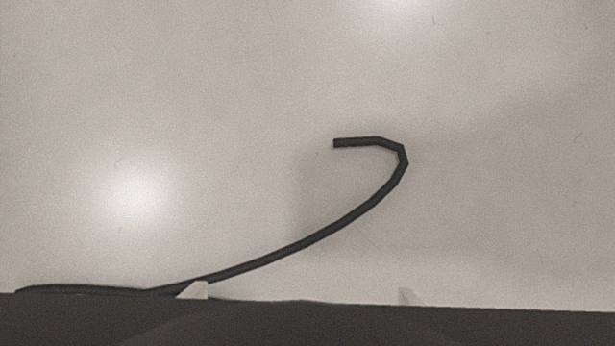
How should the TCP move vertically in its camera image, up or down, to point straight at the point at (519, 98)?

up

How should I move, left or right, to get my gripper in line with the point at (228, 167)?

left

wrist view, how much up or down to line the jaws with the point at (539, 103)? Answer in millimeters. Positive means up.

+75

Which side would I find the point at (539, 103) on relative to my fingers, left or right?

right

